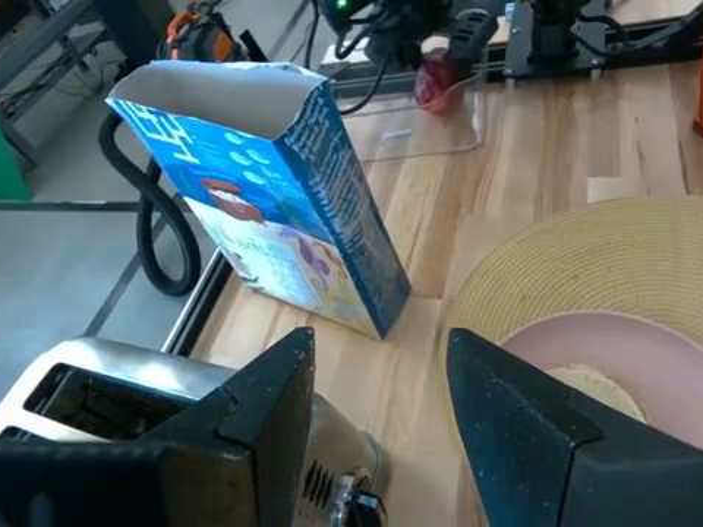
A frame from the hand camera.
remaining gripper advance to the pink plate near <690, 394>: 205 mm
remaining gripper advance to the blue cereal box near <239, 126>: 233 mm
lateral move to align with the blue cereal box near <239, 126>: left: 81 mm
vertical error from the tool axis to the blue cereal box near <239, 126>, wrist view: up: 35 mm
Vertical TCP aim correction toward the pink plate near <690, 394> (wrist cam): down
the pink plate near <690, 394> L/R of the fingertips: right
